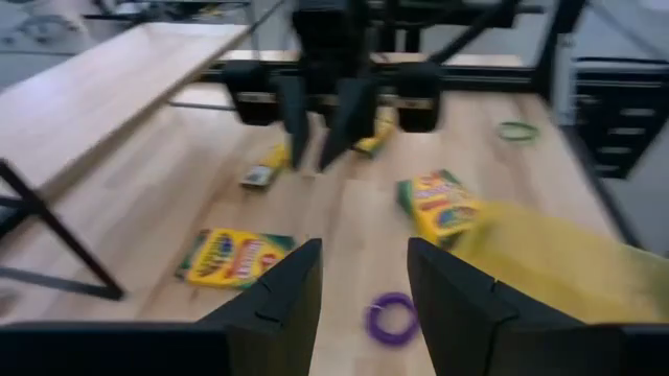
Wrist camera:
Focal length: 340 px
> Estimate the distance from the camera to point (x=326, y=327).
a. 15.4 centimetres
b. 31.6 centimetres
b.
> Point (x=298, y=161) closer than point (x=461, y=179)?
a. No
b. Yes
b.
> For this image, is point (x=23, y=170) less than 50 centimetres away from the camera?
a. Yes
b. No
a.
> Seen from the camera, which is farther off, point (x=486, y=284) or point (x=161, y=228)?
a. point (x=161, y=228)
b. point (x=486, y=284)
a.
> Please report the distance between the lens and point (x=518, y=157).
a. 22.3 centimetres
b. 33.2 centimetres
c. 73.6 centimetres
d. 49.4 centimetres
d.
